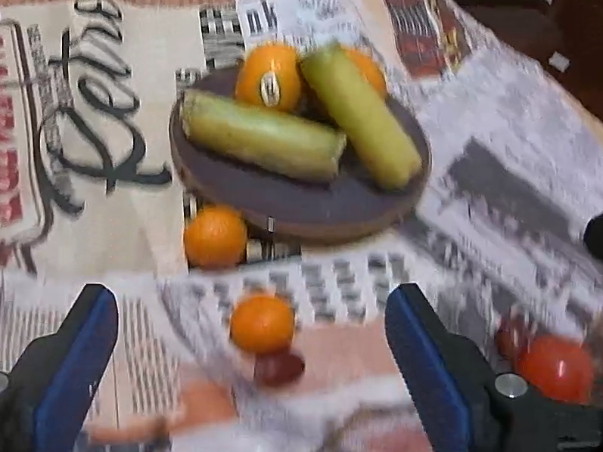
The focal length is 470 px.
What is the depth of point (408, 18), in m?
0.499
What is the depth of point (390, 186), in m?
0.302
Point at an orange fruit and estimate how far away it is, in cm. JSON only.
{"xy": [262, 319], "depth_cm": 22.6}
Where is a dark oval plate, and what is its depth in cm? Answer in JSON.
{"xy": [343, 210], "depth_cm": 30.0}
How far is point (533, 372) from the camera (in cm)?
20.1
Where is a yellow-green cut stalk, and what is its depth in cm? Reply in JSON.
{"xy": [288, 145], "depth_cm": 30.4}
